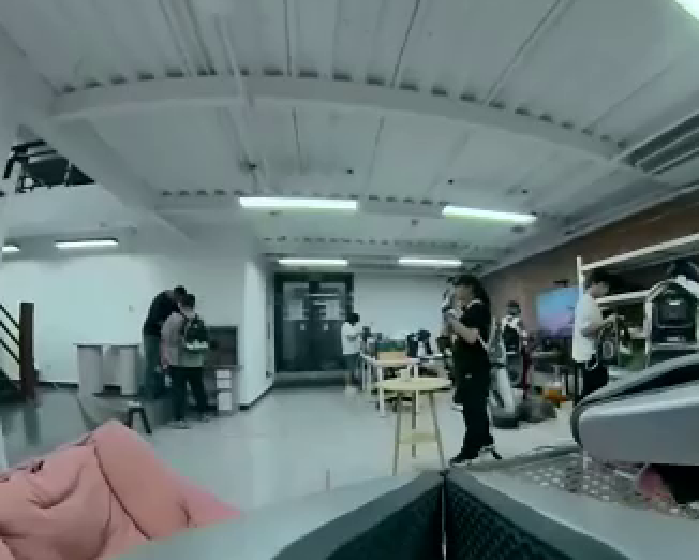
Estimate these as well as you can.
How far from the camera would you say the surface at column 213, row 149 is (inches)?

130 inches

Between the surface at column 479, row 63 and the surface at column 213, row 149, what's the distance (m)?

2.62 meters

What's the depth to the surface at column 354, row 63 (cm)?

213 centimeters

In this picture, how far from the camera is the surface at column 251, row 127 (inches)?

114 inches

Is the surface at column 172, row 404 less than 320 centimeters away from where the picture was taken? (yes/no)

no

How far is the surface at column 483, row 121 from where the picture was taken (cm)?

231 centimeters

